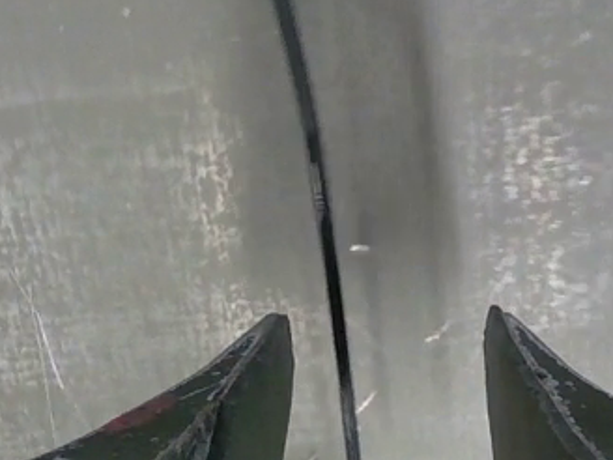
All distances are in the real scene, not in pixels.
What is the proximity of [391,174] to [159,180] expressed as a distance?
0.167 feet

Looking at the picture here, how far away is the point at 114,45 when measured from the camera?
157mm

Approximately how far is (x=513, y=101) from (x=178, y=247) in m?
0.082

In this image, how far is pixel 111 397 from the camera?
0.611 feet

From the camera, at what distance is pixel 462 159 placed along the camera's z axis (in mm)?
160

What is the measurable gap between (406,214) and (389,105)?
25mm

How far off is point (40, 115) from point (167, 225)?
35mm

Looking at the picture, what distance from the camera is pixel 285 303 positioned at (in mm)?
175

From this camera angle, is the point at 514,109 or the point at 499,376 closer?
the point at 499,376

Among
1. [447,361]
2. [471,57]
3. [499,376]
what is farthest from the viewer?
[447,361]

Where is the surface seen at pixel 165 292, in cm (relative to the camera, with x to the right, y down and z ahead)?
(-3.2, 1.4, 17.5)

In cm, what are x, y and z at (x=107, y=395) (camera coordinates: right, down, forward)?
(-4.8, 4.0, 18.6)

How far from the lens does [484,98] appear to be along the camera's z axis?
155 millimetres

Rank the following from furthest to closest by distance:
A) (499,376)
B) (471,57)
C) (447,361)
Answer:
(447,361) > (471,57) > (499,376)

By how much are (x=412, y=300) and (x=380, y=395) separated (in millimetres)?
27

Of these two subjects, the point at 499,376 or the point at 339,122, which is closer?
the point at 499,376

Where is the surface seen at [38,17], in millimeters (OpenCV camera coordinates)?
(-54, -43, 156)

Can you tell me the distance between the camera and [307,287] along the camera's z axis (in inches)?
6.80

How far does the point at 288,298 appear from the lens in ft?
0.571

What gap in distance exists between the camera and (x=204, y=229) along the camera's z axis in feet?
0.556

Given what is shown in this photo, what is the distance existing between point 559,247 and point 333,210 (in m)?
0.053

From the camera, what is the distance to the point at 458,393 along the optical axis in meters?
0.180
